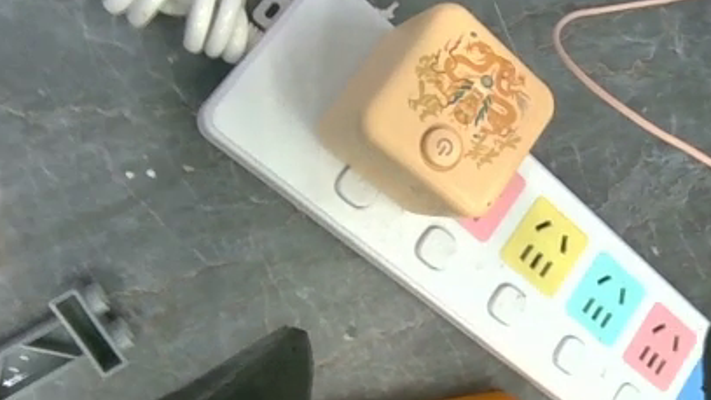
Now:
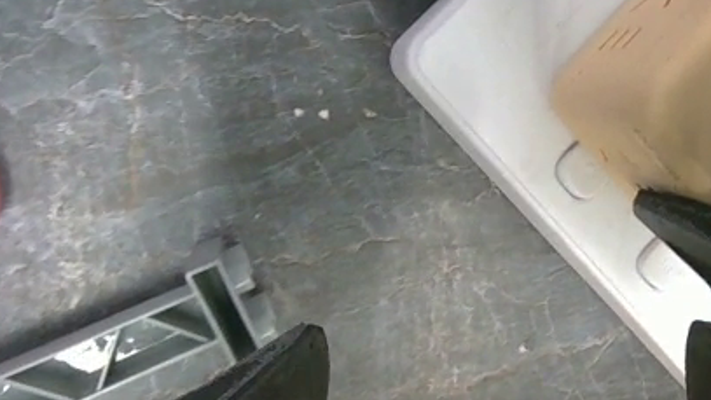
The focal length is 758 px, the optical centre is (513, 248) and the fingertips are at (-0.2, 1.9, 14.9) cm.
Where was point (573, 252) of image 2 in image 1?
[368, 252]
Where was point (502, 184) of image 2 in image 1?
[301, 206]
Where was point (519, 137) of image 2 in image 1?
[302, 167]
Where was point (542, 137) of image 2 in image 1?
[320, 165]
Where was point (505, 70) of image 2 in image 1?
[282, 120]
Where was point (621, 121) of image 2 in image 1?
[360, 140]
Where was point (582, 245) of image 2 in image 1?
[372, 245]
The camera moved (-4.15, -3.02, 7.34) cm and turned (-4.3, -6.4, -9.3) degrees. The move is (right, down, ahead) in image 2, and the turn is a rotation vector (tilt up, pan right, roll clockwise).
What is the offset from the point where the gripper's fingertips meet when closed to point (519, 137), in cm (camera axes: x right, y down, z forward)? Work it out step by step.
Same point in image 1: (302, 167)
Lens distortion: small
With the camera's turn undone = (302, 167) rotated by (4.3, 6.4, 9.3) degrees = (409, 86)
Parallax in x = 409 − 519 = -110 px
Pixels from centre = 409 − 513 = -104 px
Depth = (focal length × move right − pixels from centre × move ahead) ÷ parallax = (758 × (-4.15) − (-104) × 7.34) ÷ (-110) = (-3145.7 − (-763.36)) ÷ (-110) = -2382.34 ÷ (-110) = 21.7 cm
Right of the camera = (x − centre x) × depth ÷ focal length = (519 − 513) × 21.7 ÷ 758 = 0.2 cm
Down from the camera = (y − centre y) × depth ÷ focal length = (137 − 248) × 21.7 ÷ 758 = -3.2 cm
Offset = (right, down, depth) − fingertips = (0.2, -3.2, 21.7) − (-0.2, 1.9, 14.9) = (0.4, -5.1, 6.8) cm
Would closing now pinch that exact spot? no
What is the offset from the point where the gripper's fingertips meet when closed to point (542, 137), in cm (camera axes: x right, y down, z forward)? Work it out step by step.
Same point in image 1: (320, 165)
Lens distortion: small
With the camera's turn undone = (320, 165) rotated by (4.3, 6.4, 9.3) degrees = (426, 86)
Parallax in x = 426 − 542 = -116 px
Pixels from centre = 426 − 513 = -87 px
Depth = (focal length × move right − pixels from centre × move ahead) ÷ parallax = (758 × (-4.15) − (-87) × 7.34) ÷ (-116) = (-3145.7 − (-638.58)) ÷ (-116) = -2507.12 ÷ (-116) = 21.6 cm
Right of the camera = (x − centre x) × depth ÷ focal length = (542 − 513) × 21.6 ÷ 758 = 0.8 cm
Down from the camera = (y − centre y) × depth ÷ focal length = (137 − 248) × 21.6 ÷ 758 = -3.2 cm
Offset = (right, down, depth) − fingertips = (0.8, -3.2, 21.6) − (-0.2, 1.9, 14.9) = (1.0, -5.1, 6.7) cm
Would closing now pinch that exact spot? no
